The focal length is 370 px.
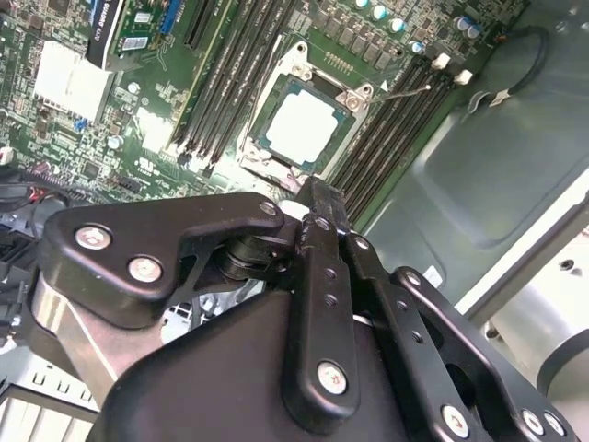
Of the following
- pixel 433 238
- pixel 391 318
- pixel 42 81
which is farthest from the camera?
pixel 42 81

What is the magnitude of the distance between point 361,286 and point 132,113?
243 mm

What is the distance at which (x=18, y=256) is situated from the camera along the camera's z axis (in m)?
0.255

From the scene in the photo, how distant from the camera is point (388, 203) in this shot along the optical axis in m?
0.303

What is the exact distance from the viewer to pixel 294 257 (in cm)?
10.8

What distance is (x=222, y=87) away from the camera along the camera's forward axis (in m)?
0.265

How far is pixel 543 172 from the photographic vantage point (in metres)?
0.172

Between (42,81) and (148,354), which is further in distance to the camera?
(42,81)

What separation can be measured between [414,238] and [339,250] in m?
0.135

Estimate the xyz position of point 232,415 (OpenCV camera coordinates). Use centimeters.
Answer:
(-0.9, 3.0, 5.6)

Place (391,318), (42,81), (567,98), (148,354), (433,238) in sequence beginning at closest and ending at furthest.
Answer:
(148,354) → (391,318) → (567,98) → (433,238) → (42,81)

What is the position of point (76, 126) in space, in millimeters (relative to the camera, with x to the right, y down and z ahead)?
(-167, -71, 278)

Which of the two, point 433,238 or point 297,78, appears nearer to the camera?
point 433,238

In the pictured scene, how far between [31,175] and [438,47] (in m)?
0.325

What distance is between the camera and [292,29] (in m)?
0.251

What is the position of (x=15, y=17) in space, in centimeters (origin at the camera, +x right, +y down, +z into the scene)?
(-18.9, -13.7, 24.5)

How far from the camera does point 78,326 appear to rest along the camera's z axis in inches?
2.55

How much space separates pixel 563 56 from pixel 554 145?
59mm

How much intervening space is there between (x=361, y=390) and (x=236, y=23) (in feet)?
0.816

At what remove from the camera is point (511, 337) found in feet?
1.101

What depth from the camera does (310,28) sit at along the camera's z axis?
250 mm

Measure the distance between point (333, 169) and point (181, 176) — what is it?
0.408ft
